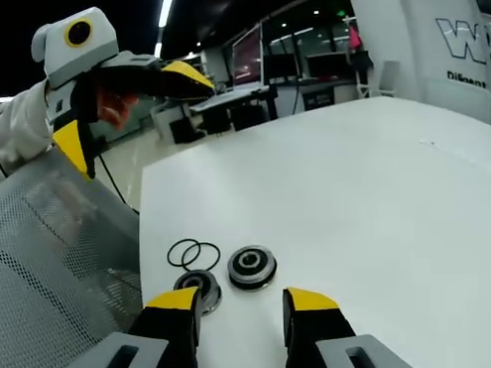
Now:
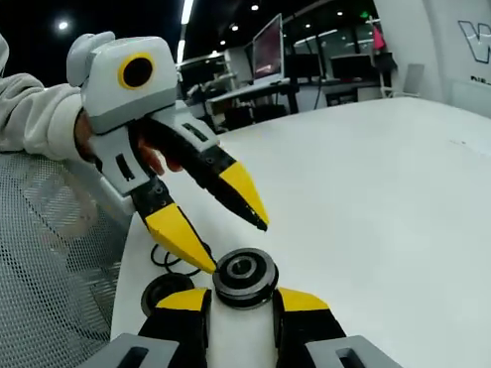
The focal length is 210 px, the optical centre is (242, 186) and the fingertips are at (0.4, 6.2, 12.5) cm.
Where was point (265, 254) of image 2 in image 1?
[266, 250]
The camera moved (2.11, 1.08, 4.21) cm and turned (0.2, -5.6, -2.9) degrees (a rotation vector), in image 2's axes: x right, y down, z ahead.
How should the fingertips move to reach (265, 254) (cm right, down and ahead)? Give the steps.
In image 1: (266, 250)
Lens distortion: small
Without the rotation = (266, 250) rotated by (-0.2, 5.6, 2.9) degrees = (284, 253)
Shift in x = 284 - 265 = 19 px
Pixels from centre = 284 - 242 = 42 px
Depth = (focal length * move right - pixels from centre * move ahead) / shift = (210 * 2.11 - 42 * 4.21) / 19 = (443.1 - 176.82) / 19 = 266.28 / 19 = 14.0 cm
Right of the camera ≈ 1.6 cm
Down from the camera ≈ 4.7 cm
From the fingertips = (right, down, depth) - fingertips = (1.6, 4.7, 14.0) - (0.4, 6.2, 12.5) = (1.2, -1.5, 1.5) cm
Between the fingers? maybe
